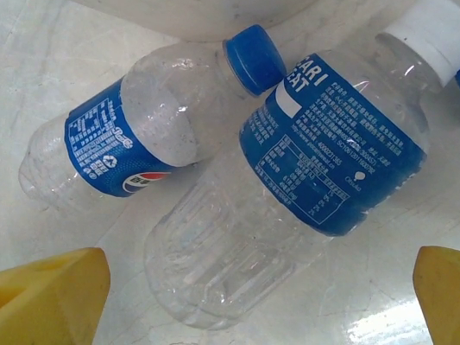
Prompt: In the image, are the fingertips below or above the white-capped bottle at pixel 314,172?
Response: below

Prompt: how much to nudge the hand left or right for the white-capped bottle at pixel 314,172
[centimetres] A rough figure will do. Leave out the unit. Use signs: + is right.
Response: 2

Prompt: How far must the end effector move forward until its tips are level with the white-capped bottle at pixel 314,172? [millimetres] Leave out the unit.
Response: 29

